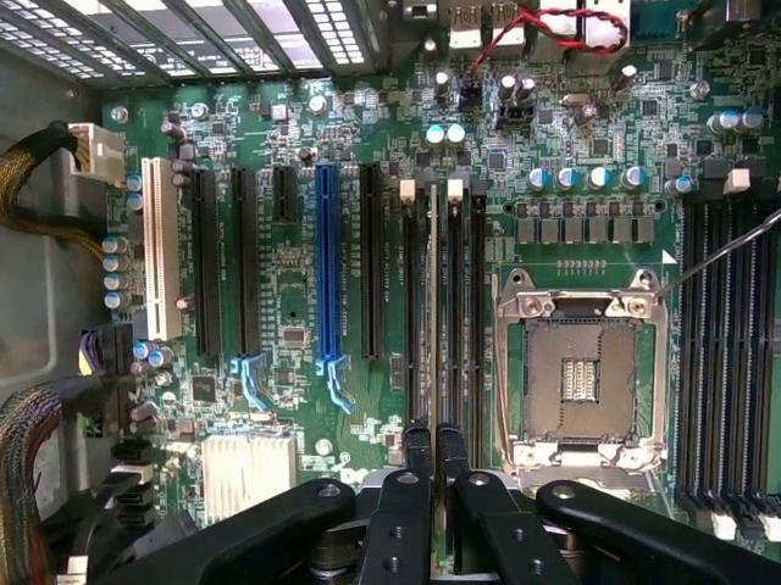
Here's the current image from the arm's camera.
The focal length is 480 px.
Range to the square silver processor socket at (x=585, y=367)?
It's roughly 8.7 in from the lens.
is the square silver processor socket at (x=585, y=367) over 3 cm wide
Yep.
